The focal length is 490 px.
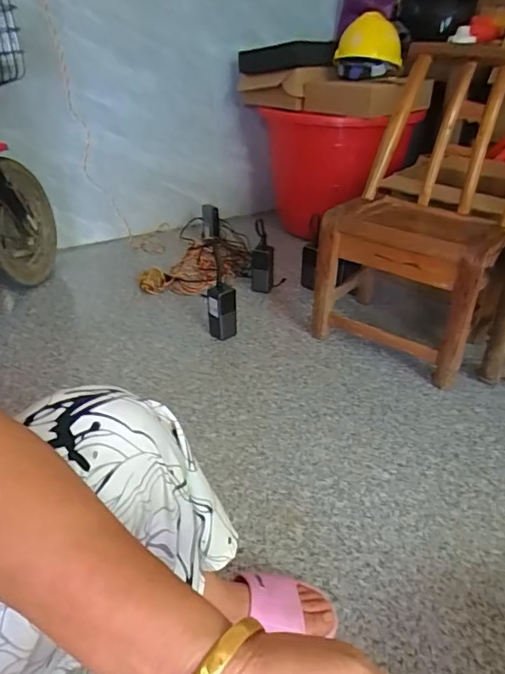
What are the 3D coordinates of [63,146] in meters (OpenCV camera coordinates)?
(-0.579, -0.583, 1.551)

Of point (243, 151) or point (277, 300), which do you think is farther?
point (243, 151)

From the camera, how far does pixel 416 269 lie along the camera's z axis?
40.14 inches

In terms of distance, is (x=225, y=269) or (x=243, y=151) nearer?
(x=225, y=269)

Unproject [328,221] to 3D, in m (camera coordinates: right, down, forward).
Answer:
(0.171, -0.256, 1.105)

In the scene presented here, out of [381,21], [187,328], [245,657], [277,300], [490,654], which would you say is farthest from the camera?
[381,21]

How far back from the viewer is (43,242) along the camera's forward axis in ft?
4.982

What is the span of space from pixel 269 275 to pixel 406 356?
0.452 metres

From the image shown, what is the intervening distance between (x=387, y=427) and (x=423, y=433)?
0.221 ft

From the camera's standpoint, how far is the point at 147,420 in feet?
1.124

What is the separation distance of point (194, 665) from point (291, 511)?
59.4 centimetres

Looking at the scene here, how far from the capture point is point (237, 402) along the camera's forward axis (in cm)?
102.2

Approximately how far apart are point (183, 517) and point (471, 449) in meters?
0.692

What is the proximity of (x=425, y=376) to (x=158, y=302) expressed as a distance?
74.9 centimetres

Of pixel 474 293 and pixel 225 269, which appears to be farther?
pixel 225 269

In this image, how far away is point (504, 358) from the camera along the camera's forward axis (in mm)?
1039

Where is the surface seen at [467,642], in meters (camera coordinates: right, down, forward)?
(0.271, 0.385, 0.604)

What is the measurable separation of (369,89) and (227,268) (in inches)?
25.84

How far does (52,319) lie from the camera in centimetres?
131.4

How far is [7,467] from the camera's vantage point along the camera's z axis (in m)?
0.257

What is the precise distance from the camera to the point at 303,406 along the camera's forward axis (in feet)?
3.308

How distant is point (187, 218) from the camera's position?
1.845m

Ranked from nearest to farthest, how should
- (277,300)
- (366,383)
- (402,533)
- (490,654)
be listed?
(490,654) → (402,533) → (366,383) → (277,300)
